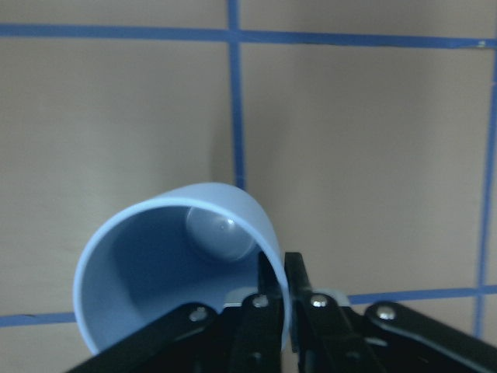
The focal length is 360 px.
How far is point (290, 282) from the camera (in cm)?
13.1
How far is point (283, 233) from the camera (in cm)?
33.8
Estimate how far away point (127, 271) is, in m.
0.17
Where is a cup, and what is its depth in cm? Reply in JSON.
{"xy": [167, 265], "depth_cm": 20.9}
